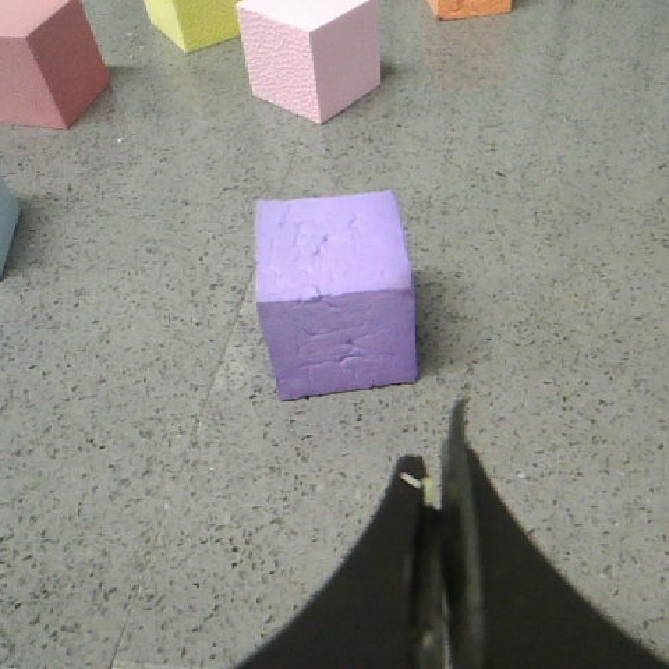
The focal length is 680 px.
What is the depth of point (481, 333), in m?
0.315
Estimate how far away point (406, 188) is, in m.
0.389
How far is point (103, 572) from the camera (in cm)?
24.2
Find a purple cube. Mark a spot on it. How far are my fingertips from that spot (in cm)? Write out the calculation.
Where the fingertips would meet: at (443, 506), depth ~ 11.7 cm
Purple cube: at (336, 296), depth ~ 25.2 cm
Ahead = object depth - fingertip depth = 25.2 - 11.7 = 13.5 cm
Right of the fingertips ~ -3.6 cm
Down from the fingertips ~ -4.0 cm
Straight-line distance = sqrt(ahead**2 + right**2 + down**2) = sqrt(13.5**2 + (-3.6)**2 + (-4.0)**2) = 14.5 cm
